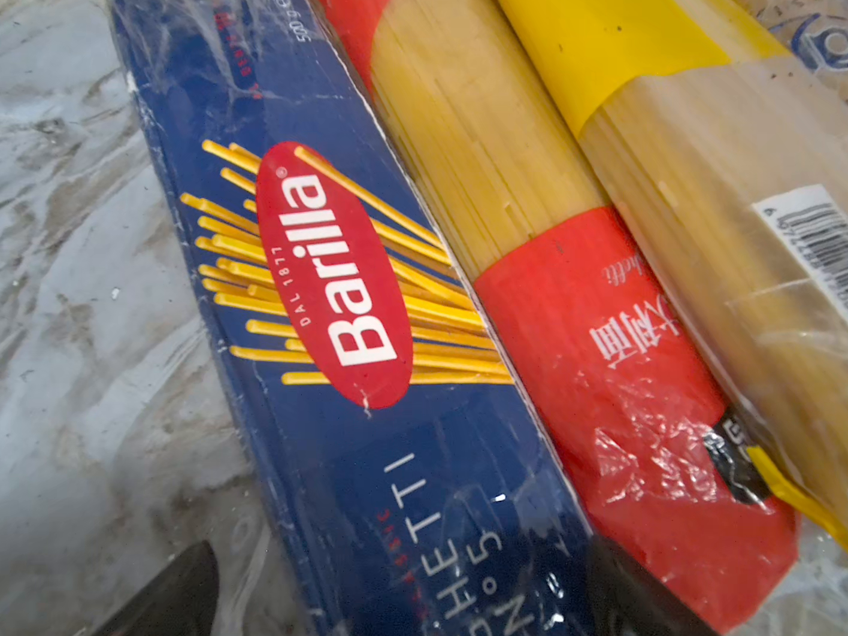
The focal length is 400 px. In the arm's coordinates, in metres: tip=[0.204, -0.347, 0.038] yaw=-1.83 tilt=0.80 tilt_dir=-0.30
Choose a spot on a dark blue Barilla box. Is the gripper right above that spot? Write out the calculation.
Dark blue Barilla box: at (335, 272)
Spot straight below the gripper: (400, 571)
Error right in the image ≈ -0.018 m
Error up in the image ≈ 0.073 m
Image right, in the arm's axes = (cos(yaw), sin(yaw)) = (cos(-1.83), sin(-1.83)) = (-0.256, -0.967)
Image up, in the arm's axes = (-sin(yaw), cos(yaw)) = (0.967, -0.256)
Move = error right * image right + error up * image up = -0.018 * (-0.256, -0.967) + 0.073 * (0.967, -0.256) = (0.075, -0.001) m
Goal = tip + move = (0.204, -0.347) + (0.075, -0.001) = (0.279, -0.348) m
Distance to move = sqrt(0.075^2 + (-0.001)^2) = 0.075 m
Lined up (within 0.02 m)? 0.075 >= 0.02, so no
